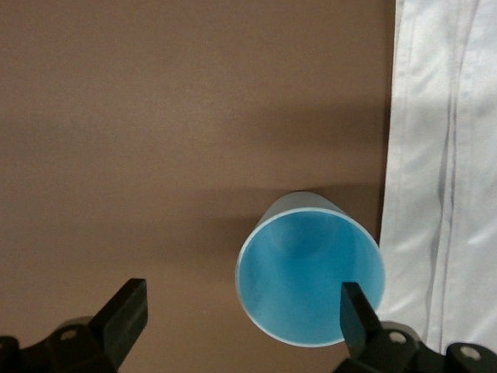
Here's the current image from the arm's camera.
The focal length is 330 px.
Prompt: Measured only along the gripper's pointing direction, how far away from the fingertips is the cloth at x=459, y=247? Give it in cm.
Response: About 7.9 cm.

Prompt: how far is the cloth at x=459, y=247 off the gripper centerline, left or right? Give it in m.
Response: Around 0.154 m to the right.

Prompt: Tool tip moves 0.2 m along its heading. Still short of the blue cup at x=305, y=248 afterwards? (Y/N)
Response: N

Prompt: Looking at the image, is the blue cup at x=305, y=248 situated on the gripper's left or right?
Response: Should be right.

